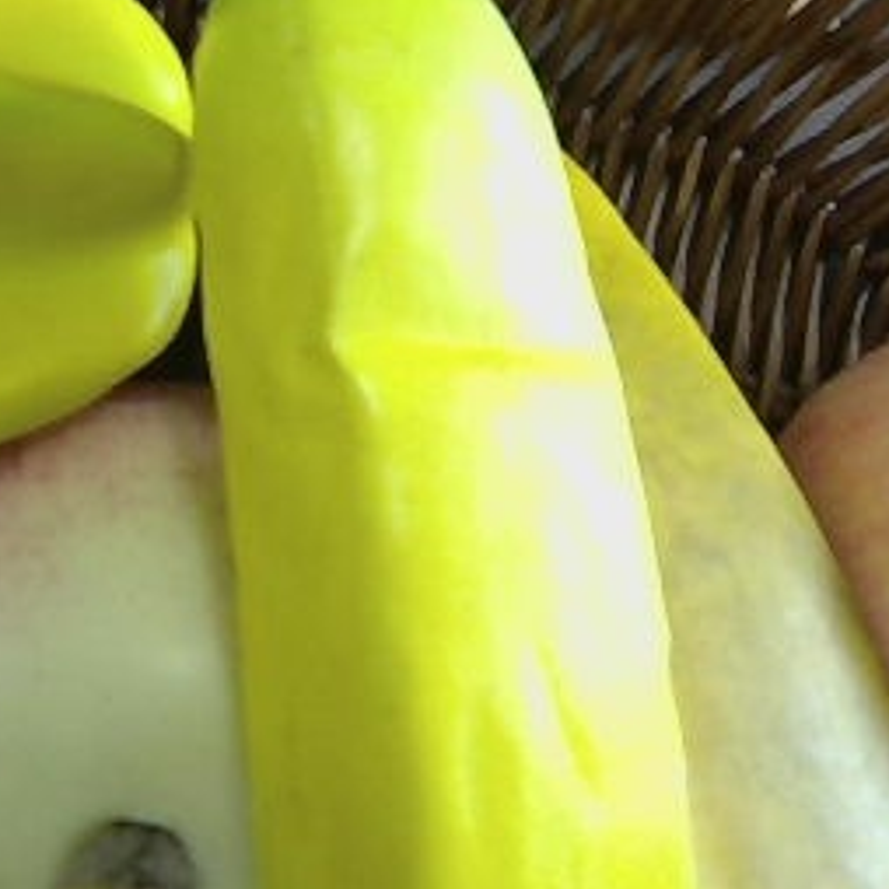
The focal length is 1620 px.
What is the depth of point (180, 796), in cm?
16.2
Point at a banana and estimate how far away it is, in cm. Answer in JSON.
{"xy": [470, 824], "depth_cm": 13.1}
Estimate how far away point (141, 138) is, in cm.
17.5
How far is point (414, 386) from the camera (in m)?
0.133
